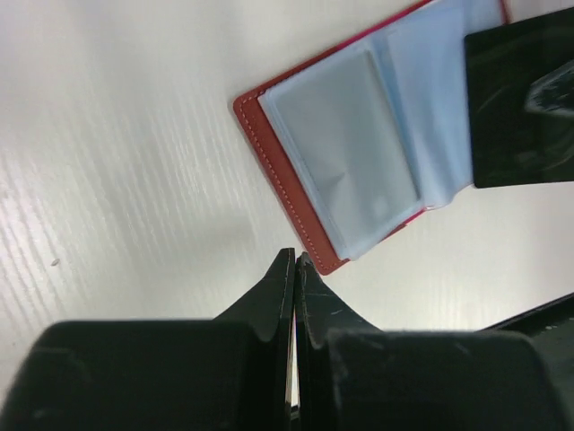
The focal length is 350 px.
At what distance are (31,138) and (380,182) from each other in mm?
162

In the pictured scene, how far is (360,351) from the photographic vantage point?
3.2cm

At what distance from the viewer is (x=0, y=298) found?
0.15m

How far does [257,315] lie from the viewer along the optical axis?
0.265ft

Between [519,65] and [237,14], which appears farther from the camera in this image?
[519,65]

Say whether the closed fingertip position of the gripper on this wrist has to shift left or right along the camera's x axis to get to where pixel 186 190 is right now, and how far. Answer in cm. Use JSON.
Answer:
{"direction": "left", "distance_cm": 4.9}

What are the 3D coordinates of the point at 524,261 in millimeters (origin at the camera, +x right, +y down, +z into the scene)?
(164, 32, 244)

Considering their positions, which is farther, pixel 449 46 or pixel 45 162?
pixel 449 46

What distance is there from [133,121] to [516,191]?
22.8cm

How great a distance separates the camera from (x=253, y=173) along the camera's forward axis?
169mm

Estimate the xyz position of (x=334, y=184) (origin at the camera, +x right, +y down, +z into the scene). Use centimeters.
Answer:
(2.3, -1.7, 18.4)

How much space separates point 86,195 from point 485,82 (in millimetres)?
205

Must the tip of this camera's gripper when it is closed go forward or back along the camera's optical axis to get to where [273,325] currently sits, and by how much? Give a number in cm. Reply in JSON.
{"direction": "back", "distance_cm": 7.5}

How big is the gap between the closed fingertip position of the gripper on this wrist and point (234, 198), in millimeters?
44

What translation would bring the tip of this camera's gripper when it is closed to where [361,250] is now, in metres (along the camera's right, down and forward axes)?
(0.039, 0.000, 0.049)

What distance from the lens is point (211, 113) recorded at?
15.7 centimetres

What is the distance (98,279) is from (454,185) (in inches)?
7.71

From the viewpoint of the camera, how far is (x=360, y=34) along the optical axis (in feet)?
0.56

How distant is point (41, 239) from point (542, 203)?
0.29m

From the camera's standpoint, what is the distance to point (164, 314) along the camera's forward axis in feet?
0.57

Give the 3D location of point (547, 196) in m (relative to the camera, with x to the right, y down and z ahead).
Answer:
(0.174, -0.014, 0.235)

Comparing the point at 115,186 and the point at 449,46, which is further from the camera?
the point at 449,46

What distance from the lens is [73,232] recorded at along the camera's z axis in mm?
151

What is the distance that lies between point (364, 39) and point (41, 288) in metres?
0.19

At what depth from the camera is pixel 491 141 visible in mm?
194
